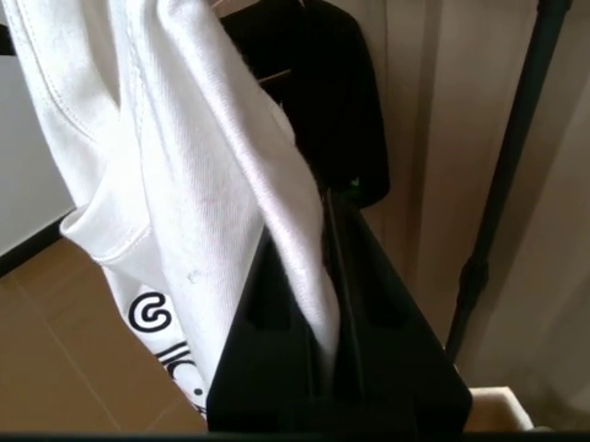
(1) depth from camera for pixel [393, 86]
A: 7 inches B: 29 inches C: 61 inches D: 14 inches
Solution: B: 29 inches
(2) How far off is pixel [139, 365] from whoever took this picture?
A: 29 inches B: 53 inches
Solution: B: 53 inches
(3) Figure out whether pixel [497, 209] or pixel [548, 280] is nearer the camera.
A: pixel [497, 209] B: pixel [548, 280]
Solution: A: pixel [497, 209]
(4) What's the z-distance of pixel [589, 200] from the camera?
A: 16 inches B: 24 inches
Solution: B: 24 inches
